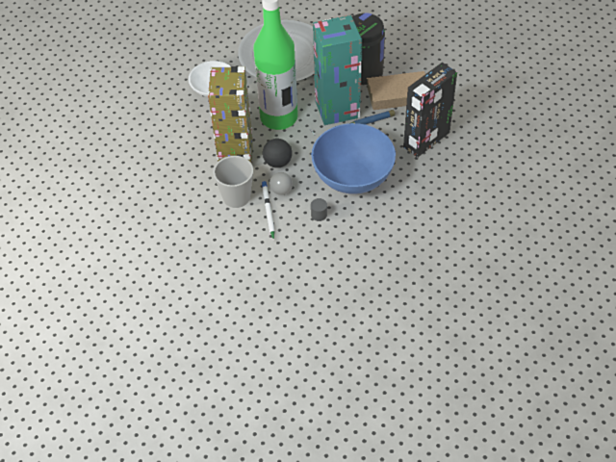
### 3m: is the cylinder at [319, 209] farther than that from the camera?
no

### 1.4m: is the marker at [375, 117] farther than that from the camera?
yes

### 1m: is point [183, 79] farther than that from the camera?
yes

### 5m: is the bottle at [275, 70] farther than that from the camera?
no

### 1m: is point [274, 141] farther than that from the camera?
yes

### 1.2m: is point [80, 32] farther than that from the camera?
yes

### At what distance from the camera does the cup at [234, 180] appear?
approximately 1.88m

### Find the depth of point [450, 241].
approximately 1.80m

